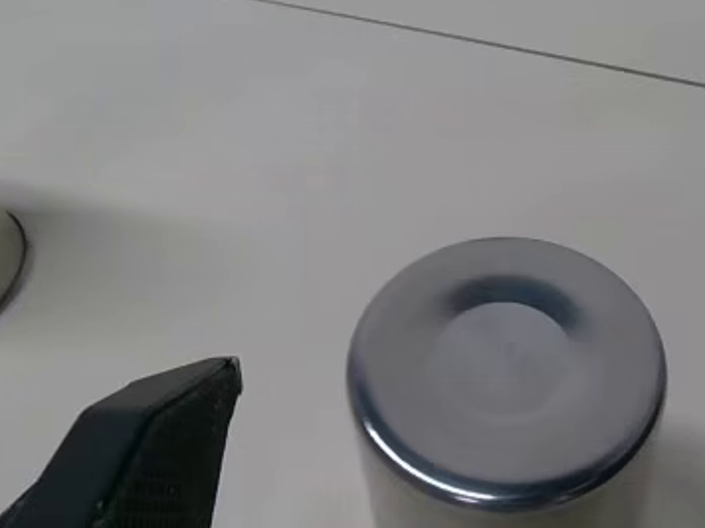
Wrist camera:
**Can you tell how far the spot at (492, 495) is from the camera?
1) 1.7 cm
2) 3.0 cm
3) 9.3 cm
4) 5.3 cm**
3

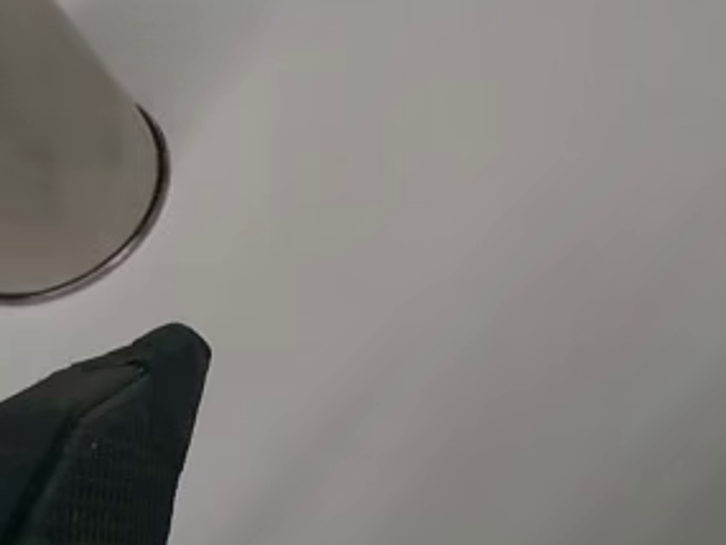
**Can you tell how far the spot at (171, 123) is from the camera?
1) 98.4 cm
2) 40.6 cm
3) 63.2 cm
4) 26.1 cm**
4

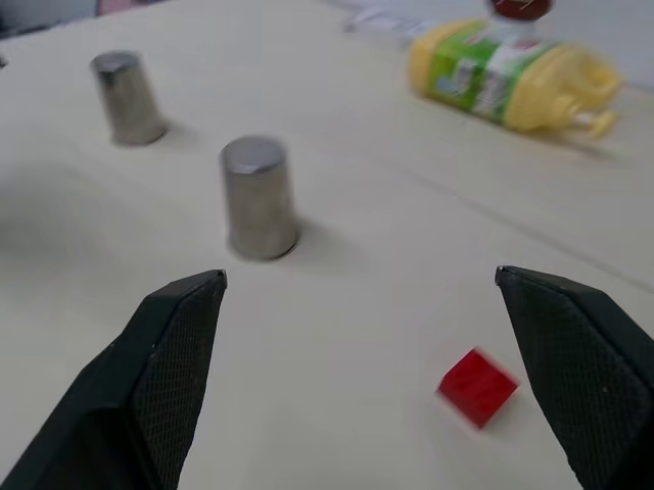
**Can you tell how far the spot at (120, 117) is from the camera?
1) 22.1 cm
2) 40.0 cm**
2

